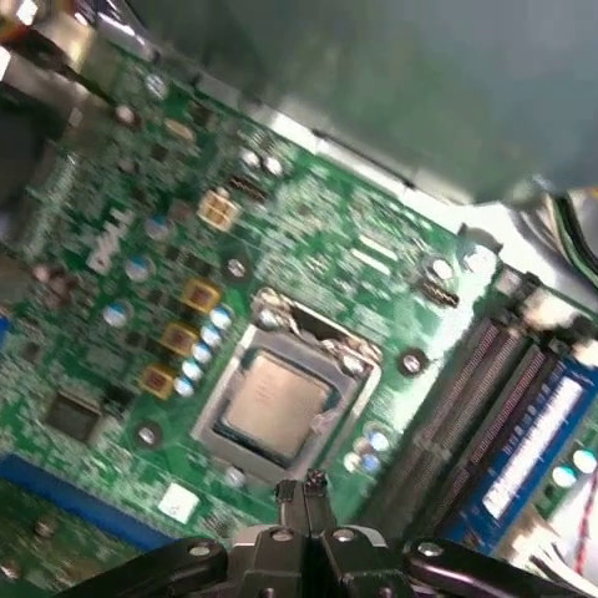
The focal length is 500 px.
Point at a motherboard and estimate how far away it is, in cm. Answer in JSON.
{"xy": [237, 318], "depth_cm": 18.6}
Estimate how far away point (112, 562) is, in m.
0.176
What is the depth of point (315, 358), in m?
0.185
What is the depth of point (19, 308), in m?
0.190
